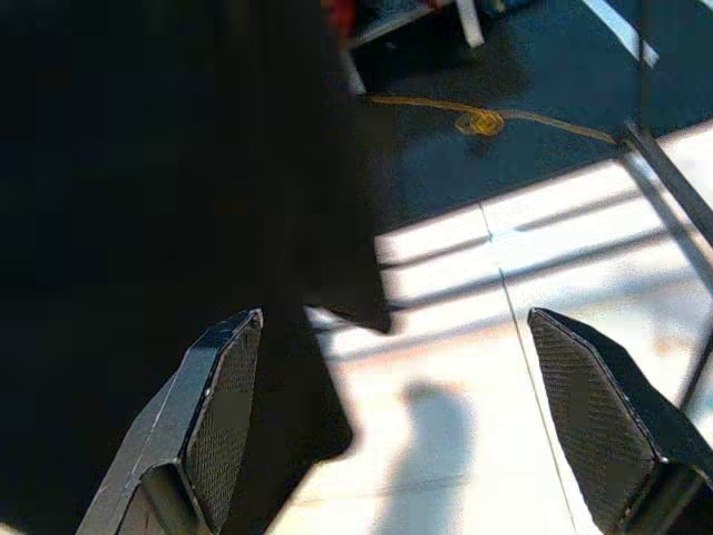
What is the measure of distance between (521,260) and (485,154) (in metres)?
0.45

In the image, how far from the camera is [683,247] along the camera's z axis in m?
0.75

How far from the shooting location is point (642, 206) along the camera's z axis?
82.3cm

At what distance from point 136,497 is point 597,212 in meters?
0.94

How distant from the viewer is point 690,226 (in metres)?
0.76

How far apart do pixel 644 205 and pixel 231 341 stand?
0.92 m

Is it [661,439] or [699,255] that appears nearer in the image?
[661,439]

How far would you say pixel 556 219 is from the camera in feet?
2.89

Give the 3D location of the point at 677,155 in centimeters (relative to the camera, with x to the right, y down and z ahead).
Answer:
(59.3, -18.7, 82.8)

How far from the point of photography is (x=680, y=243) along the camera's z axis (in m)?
0.76

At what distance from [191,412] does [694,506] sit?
0.276 ft

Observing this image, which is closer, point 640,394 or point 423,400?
point 640,394

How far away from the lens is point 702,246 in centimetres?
73.9

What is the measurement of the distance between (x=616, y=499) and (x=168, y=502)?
75mm

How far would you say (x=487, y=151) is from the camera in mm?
1218

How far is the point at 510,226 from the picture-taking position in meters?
0.92

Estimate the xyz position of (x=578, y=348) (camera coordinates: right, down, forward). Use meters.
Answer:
(0.045, 0.018, 0.091)

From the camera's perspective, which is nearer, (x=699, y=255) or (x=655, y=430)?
(x=655, y=430)

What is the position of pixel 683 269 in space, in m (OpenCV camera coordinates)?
(0.534, 0.020, 0.731)

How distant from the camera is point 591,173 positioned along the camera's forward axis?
0.90 m

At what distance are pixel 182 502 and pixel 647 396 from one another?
0.08 meters
